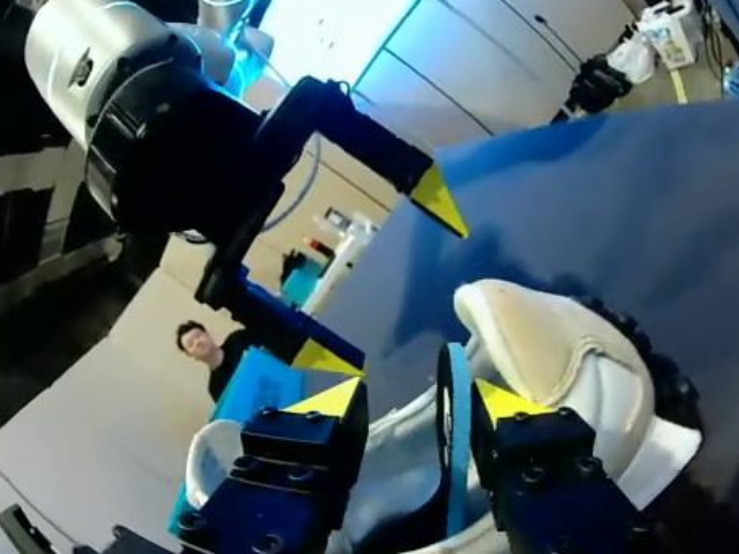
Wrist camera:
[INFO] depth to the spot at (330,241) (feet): 7.0
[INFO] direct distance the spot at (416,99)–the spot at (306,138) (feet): 6.6
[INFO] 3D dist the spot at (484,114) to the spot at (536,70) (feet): 1.7
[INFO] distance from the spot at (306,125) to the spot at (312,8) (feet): 5.4
